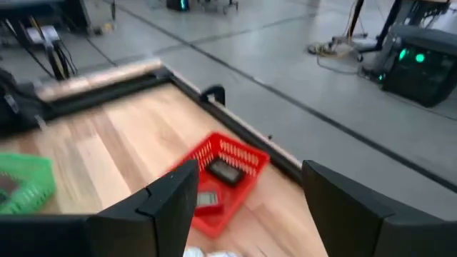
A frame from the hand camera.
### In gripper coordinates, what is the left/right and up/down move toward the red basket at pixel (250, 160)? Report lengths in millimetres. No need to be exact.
Right by 25 mm and down by 132 mm

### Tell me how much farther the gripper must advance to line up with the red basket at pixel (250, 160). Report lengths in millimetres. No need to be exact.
Around 251 mm

